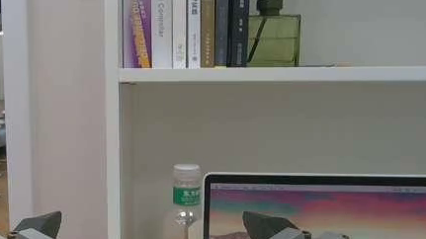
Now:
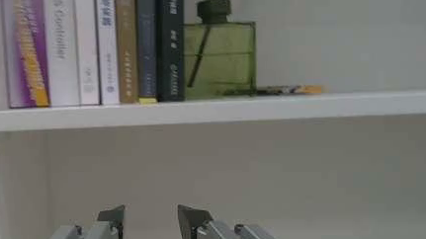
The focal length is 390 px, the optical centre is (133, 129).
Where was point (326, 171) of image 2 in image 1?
[355, 138]
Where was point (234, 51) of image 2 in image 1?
[284, 36]
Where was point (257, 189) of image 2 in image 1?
[296, 149]
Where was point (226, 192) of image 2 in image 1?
[271, 150]
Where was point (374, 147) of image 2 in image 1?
[396, 121]
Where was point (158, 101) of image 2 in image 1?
[228, 67]
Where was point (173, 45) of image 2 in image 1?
[240, 29]
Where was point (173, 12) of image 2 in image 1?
[241, 6]
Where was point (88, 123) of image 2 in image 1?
[182, 78]
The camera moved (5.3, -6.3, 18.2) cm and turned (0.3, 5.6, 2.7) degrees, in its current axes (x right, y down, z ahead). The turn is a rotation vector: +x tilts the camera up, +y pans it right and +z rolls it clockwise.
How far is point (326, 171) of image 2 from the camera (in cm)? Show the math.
Match in image 1: (355, 138)
Lens distortion: small
Corrected for the turn = (355, 138) rotated by (-0.3, -5.6, -2.7) degrees = (307, 130)
Disparity in y = 130 − 171 = -41 px
Pixels from centre = 130 − 129 = 1 px
Depth = (focal length × move down − pixels from centre × move ahead) ÷ disparity = (390 × (-6.3) − 1 × 18.2) ÷ (-41) = (-2457 − 18.2) ÷ (-41) = -2475.2 ÷ (-41) = 60.4 cm
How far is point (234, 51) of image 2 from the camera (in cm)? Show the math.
Match in image 1: (284, 36)
Lens distortion: small
Corrected for the turn = (284, 36) rotated by (-0.3, -5.6, -2.7) degrees = (237, 35)
Disparity in y = 35 − 51 = -16 px
Pixels from centre = 35 − 129 = -94 px
Depth = (focal length × move down − pixels from centre × move ahead) ÷ disparity = (390 × (-6.3) − (-94) × 18.2) ÷ (-16) = (-2457 − (-1710.8)) ÷ (-16) = -746.2 ÷ (-16) = 46.6 cm
